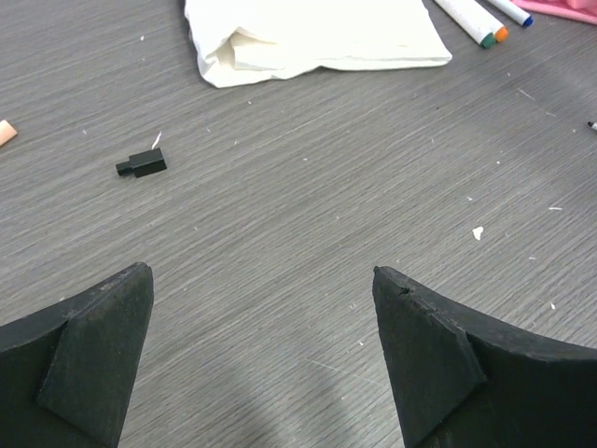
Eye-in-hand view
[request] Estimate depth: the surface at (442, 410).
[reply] 9.4 centimetres.
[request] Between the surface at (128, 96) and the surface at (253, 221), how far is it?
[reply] 15.3 centimetres.
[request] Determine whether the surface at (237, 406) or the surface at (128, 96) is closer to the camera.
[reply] The surface at (237, 406).
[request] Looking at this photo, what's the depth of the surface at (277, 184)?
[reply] 28.8 centimetres.
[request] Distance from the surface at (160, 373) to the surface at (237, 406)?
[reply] 4.7 centimetres.
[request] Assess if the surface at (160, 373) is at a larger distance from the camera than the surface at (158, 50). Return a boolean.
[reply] False
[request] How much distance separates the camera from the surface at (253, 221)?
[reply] 27.2 centimetres.
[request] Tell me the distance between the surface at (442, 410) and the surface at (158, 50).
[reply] 35.1 centimetres.
